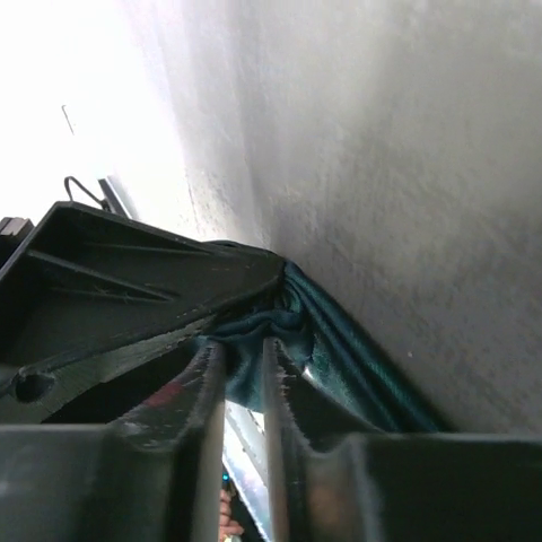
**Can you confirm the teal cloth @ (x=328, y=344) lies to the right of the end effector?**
yes

